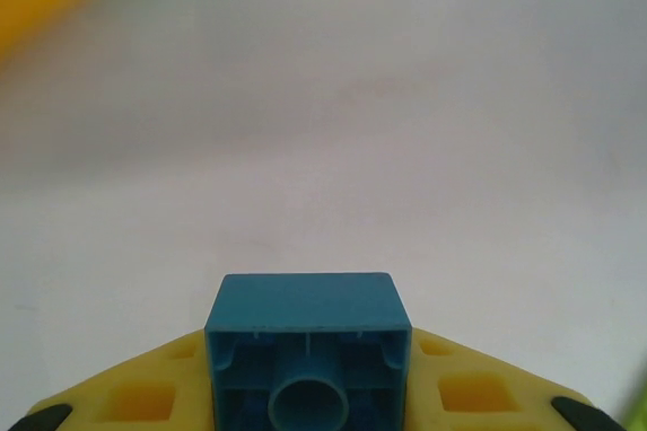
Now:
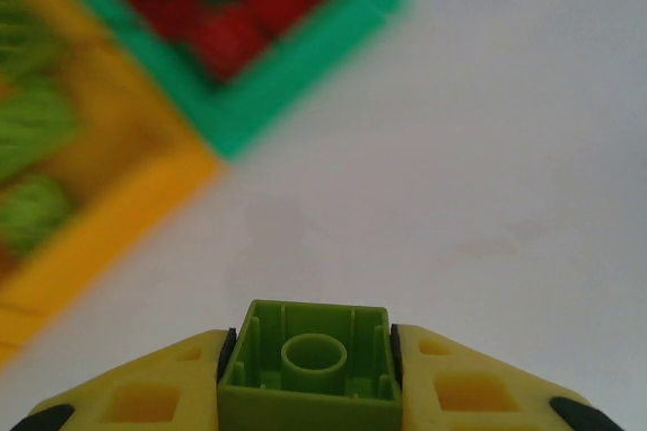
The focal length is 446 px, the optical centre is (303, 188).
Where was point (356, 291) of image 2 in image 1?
[259, 132]
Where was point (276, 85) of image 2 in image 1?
out of view
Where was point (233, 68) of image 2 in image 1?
out of view
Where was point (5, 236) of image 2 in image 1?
out of view
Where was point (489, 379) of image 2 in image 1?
on the gripper
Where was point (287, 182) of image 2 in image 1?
[184, 20]
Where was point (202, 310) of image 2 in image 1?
[91, 151]
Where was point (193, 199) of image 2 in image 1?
[82, 36]
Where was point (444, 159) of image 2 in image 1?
[348, 1]
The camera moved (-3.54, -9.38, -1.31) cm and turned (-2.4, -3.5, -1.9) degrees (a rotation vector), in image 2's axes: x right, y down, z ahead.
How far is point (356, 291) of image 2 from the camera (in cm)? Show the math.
In image 1: (259, 132)
Lens distortion: small
Corrected for the turn = (259, 132) rotated by (2.4, 3.5, 1.9) degrees = (288, 112)
Disparity in y = 112 - 291 = -179 px
Pixels from centre = 112 - 188 = -76 px
Depth = (focal length * move down - pixels from centre * move ahead) / disparity = (446 * (-9.38) - (-76) * (-1.31)) / (-179) = (-4183.48 - 99.56) / (-179) = -4283.04 / (-179) = 23.9 cm
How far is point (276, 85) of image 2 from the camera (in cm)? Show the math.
In image 1: out of view, so can't triangulate
Estimated depth ~ 20.1 cm
